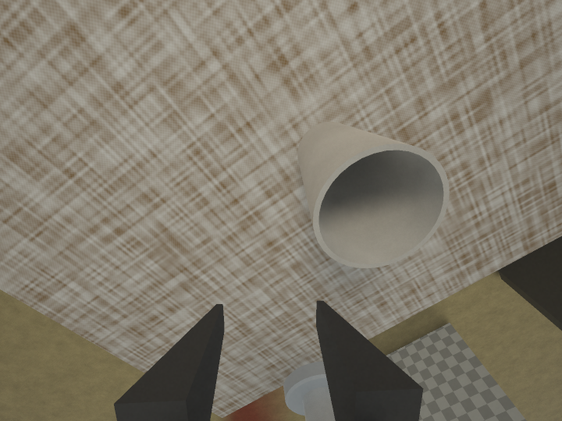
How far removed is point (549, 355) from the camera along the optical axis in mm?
1803

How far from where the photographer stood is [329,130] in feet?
0.65

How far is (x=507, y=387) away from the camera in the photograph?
1.93 meters

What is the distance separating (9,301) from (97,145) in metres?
1.37

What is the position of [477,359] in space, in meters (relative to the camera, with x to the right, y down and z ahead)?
(0.906, 0.690, 1.346)

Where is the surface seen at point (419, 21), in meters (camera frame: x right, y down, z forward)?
(0.099, -0.135, 0.208)

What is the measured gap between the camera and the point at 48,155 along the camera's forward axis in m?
0.22

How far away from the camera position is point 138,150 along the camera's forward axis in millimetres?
227

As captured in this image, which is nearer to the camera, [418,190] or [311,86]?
[418,190]

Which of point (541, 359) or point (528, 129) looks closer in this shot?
point (528, 129)

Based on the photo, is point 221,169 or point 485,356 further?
point 485,356

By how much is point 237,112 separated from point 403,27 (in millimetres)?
134

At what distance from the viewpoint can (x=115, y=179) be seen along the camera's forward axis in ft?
0.77

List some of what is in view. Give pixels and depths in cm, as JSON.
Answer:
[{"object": "cup", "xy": [370, 194], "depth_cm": 21.3}]

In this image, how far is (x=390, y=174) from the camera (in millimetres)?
196

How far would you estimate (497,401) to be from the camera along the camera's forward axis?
1204mm

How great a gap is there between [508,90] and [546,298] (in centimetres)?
139.3

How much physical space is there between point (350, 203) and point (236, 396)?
0.33m
